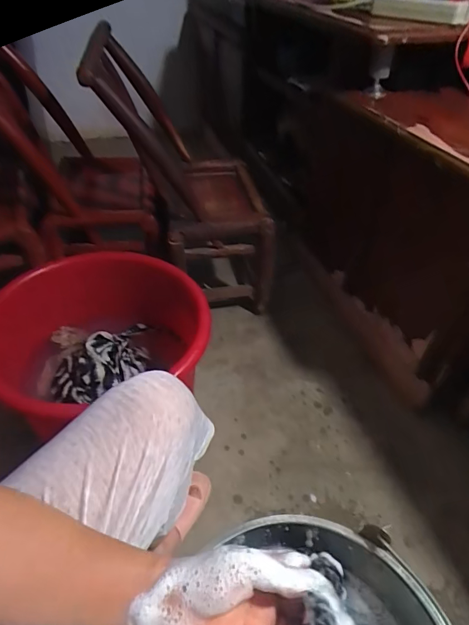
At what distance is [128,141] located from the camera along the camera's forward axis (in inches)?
68.66

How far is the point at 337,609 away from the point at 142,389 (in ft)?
0.843

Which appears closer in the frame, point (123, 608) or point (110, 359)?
point (123, 608)

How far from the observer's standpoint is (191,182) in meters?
1.163

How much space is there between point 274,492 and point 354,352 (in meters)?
0.469

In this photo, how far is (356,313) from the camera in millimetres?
1015

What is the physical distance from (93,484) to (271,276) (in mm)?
787

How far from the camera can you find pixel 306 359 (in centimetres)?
114.9

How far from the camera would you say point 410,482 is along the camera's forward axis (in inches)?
33.90

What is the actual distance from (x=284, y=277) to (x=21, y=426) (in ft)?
2.425

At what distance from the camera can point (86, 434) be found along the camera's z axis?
409 millimetres

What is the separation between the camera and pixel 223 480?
0.830m

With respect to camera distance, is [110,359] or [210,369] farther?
[210,369]

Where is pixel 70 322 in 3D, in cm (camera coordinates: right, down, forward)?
(-32.0, 1.9, 81.2)

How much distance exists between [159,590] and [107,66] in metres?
0.894

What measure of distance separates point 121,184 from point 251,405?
2.087 ft

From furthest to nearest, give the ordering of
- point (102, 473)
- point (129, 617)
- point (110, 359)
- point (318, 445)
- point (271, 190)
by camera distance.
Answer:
point (271, 190)
point (318, 445)
point (110, 359)
point (102, 473)
point (129, 617)

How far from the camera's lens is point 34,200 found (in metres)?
1.017

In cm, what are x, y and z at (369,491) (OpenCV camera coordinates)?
(26.7, 35.2, 82.0)

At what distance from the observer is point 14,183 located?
1016 mm

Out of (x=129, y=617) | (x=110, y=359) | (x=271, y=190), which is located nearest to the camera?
(x=129, y=617)

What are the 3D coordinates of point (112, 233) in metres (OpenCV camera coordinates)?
(-0.285, -0.184, 0.972)

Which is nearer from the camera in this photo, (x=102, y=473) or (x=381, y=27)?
(x=102, y=473)
